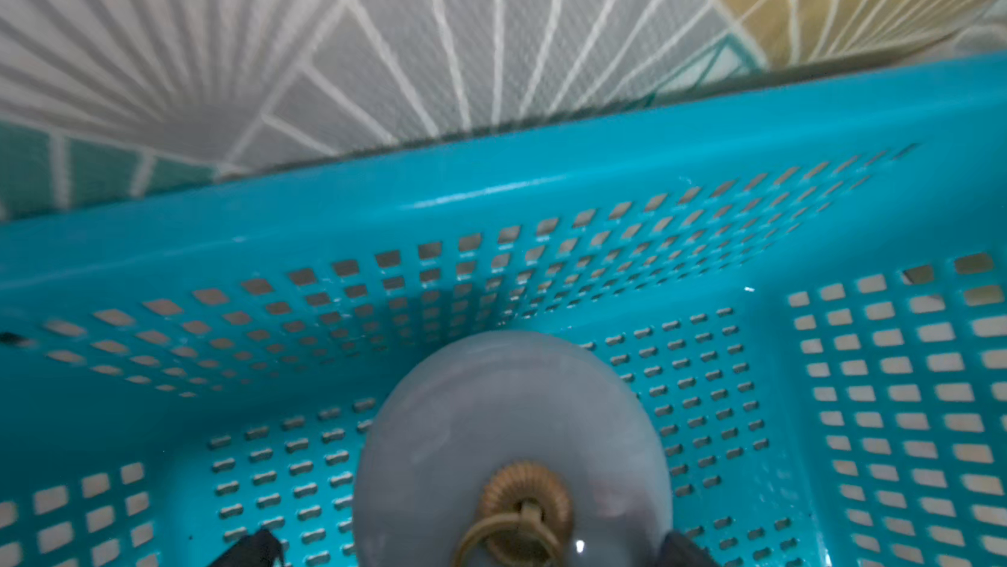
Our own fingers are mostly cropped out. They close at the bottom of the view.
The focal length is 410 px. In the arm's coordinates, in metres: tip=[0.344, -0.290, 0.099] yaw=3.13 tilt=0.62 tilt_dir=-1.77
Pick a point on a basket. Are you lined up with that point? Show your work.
Basket: pixel (141, 367)
Going straight down, the gripper lands at: (457, 555)
Error right in the image ≈ -0.089 m
Error up in the image ≈ 0.043 m
Image right, in the arm's axes = (cos(yaw), sin(yaw)) = (cos(3.13), sin(3.13)) = (-1.000, 0.012)
Image up, in the arm's axes = (-sin(yaw), cos(yaw)) = (-0.012, -1.000)
Move = error right · image right + error up · image up = -0.089 · (-1.000, 0.012) + 0.043 · (-0.012, -1.000) = (0.088, -0.044) m
Goal = tip + move = (0.344, -0.290) + (0.088, -0.044) = (0.432, -0.334) m
Distance to move = √(0.088² + (-0.044)²) = 0.098 m
Lined up (within 0.02 m)? 0.098 ≥ 0.02, so no
